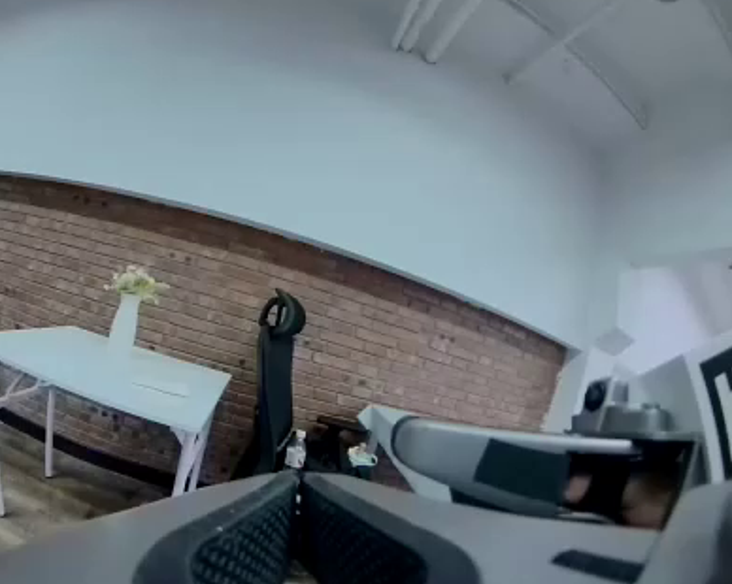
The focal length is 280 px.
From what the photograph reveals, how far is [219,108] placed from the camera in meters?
1.17

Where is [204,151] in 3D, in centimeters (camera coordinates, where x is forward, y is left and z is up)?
(113.5, 71.0, 68.2)

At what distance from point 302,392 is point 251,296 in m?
0.55

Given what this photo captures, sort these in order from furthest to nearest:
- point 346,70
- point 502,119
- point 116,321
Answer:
point 502,119, point 346,70, point 116,321

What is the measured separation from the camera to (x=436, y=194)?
152.4 centimetres

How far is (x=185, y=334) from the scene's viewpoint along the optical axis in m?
1.16

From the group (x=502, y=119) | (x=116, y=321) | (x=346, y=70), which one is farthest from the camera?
(x=502, y=119)

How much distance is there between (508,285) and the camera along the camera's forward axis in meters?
1.66

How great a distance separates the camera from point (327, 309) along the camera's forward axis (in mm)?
1411

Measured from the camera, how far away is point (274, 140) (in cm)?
125.3

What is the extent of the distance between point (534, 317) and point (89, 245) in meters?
2.55

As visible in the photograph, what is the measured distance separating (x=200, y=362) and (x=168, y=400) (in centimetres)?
63.8

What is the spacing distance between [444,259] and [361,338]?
1.945ft

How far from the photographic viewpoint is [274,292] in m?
1.33

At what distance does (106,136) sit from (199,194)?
2.045 ft

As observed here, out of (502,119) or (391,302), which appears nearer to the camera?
(391,302)

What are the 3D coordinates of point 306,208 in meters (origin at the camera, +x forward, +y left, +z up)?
(1.279, 0.261, 0.390)

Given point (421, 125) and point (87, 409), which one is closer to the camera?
point (87, 409)

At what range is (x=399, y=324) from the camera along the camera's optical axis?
1539 millimetres

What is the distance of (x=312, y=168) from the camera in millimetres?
1305

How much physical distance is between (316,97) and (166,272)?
1.17 m

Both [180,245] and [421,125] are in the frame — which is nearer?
[180,245]

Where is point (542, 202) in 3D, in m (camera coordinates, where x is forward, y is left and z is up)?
(1.818, -1.176, 0.604)
